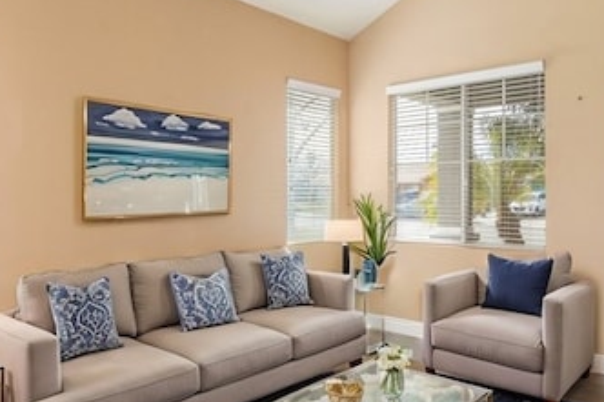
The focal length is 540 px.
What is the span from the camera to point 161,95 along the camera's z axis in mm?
3947

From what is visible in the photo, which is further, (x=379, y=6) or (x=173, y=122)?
(x=379, y=6)

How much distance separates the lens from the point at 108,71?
3.68 meters

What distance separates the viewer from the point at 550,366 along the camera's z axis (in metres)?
3.00

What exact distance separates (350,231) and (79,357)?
2269 mm

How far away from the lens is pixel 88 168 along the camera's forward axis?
11.7 feet

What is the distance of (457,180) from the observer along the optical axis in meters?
4.59

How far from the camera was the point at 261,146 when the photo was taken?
4610 mm

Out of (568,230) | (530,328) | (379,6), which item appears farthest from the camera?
(379,6)

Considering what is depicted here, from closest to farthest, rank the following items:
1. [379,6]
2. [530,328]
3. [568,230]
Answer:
[530,328]
[568,230]
[379,6]

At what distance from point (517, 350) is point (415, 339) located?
5.14 ft

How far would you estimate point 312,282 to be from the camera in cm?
419

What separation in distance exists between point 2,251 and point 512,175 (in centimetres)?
354

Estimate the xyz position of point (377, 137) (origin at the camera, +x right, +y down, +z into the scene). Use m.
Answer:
(0.73, -0.61, 5.11)

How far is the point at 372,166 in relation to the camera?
5.16m

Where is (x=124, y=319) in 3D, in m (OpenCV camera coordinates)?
(-1.05, 0.71, 3.40)

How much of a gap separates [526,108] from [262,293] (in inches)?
98.2

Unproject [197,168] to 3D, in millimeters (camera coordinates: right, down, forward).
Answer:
(-761, -247, 4162)

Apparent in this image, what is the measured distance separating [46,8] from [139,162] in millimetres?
1070

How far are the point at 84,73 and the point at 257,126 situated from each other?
1.43 m

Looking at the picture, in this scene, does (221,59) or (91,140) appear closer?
(91,140)

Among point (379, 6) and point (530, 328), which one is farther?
point (379, 6)

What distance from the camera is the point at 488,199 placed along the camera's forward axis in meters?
4.38
